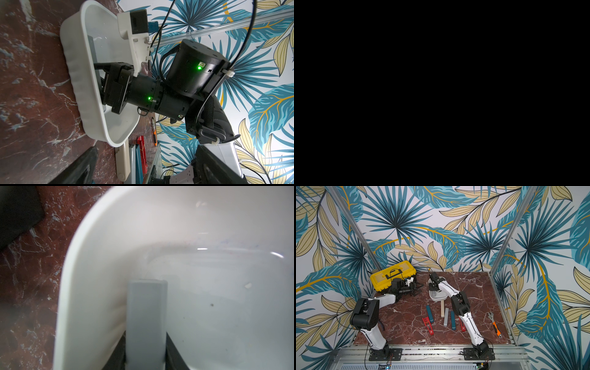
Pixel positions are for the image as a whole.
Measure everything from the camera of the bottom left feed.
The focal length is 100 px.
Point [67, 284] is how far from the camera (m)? 0.049 metres
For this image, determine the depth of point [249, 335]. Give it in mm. 83 millimetres
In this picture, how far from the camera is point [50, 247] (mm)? 139 millimetres
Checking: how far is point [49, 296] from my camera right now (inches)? 5.4 inches
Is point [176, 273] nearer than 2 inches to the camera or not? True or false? false
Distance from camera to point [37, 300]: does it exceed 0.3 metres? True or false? false
